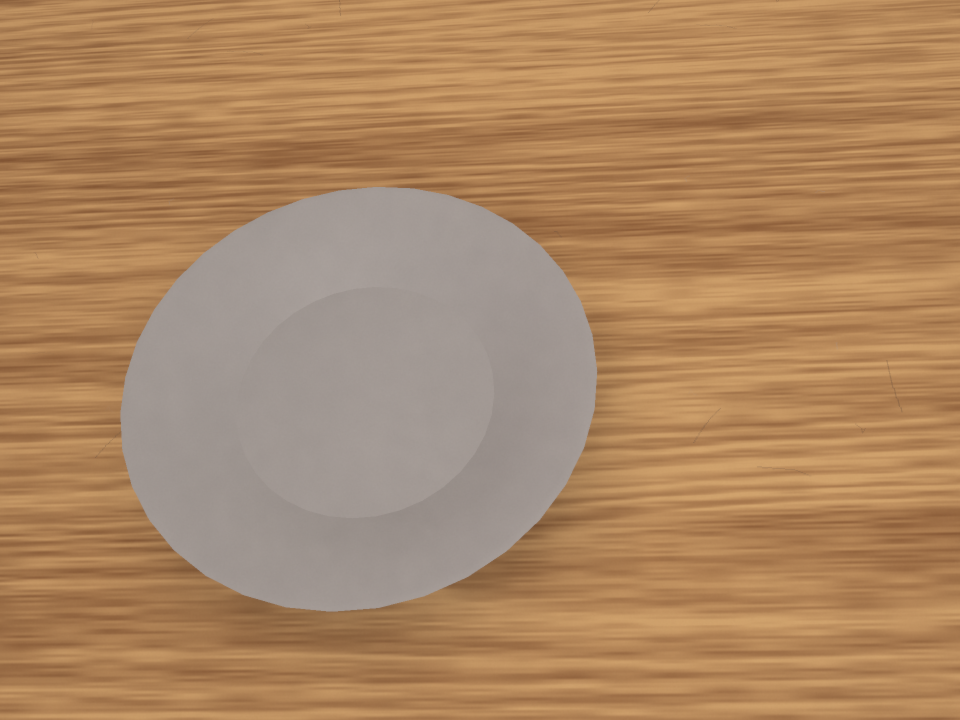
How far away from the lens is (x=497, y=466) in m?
0.344

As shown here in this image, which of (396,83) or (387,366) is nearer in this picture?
(387,366)

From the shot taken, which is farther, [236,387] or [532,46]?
[532,46]

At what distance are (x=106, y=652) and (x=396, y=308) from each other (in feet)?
0.519

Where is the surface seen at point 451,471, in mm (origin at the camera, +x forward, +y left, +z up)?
(351, 10, -39)

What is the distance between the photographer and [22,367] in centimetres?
39.2

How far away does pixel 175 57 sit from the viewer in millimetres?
472

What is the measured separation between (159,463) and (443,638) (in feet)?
0.379

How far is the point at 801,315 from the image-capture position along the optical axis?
375mm

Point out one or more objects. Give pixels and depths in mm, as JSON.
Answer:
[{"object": "plate", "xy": [358, 399], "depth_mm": 368}]

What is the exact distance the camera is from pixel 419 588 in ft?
1.031

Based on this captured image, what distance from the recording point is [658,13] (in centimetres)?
46.0

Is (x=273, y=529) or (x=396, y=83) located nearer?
(x=273, y=529)

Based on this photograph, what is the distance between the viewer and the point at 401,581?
1.043ft

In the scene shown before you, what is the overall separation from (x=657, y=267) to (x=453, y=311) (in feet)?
0.268

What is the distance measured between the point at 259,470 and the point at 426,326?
0.269ft

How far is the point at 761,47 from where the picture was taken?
0.445 meters

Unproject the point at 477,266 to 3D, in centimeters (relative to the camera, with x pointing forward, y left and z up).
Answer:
(38.3, 0.1, 3.6)
